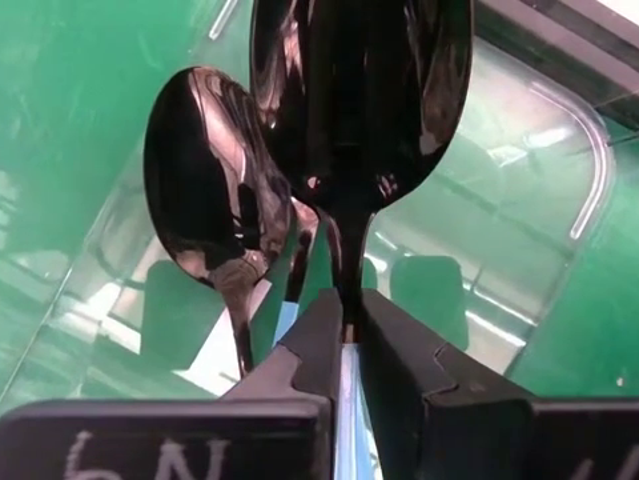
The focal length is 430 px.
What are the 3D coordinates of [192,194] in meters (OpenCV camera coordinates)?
(-0.036, -0.013, 0.124)

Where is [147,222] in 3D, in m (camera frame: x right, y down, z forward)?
(-0.057, -0.006, 0.143)

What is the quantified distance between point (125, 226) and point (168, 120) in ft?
0.138

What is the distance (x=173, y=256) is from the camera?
5.07 inches

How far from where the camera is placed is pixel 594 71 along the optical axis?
0.466 ft

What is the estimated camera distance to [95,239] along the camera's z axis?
0.142 m

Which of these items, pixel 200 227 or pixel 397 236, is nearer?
pixel 200 227

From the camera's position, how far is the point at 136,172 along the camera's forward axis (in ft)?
0.469

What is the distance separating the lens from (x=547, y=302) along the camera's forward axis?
153mm

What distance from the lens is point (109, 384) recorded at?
0.143m

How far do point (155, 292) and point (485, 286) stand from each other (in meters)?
0.112

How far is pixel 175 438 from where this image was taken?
0.034 meters

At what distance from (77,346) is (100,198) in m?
0.050

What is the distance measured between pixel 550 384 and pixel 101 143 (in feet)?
0.577

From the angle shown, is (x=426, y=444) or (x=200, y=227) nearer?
(x=426, y=444)

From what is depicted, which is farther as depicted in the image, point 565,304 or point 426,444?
point 565,304

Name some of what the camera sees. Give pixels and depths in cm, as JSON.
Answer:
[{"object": "dark-bowled spoon", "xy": [366, 99], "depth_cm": 9.2}]

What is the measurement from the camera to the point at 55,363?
0.142m
